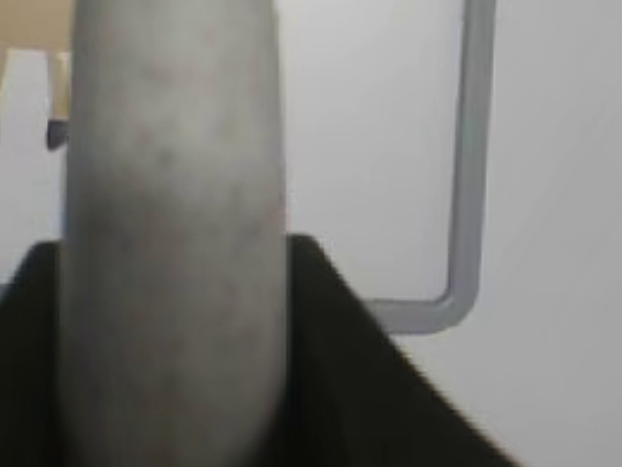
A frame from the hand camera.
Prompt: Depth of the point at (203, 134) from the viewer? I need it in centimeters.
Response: It's roughly 8.8 centimeters from the lens.

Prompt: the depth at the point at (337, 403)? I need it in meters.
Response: Around 0.087 meters.

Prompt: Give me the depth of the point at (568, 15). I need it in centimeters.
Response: I'd estimate 28.7 centimeters.

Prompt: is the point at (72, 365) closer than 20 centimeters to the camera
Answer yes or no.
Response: Yes

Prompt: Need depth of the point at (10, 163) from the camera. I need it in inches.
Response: Maybe 10.1 inches.

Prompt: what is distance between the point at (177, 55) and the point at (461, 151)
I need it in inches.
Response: I'd say 7.8 inches.

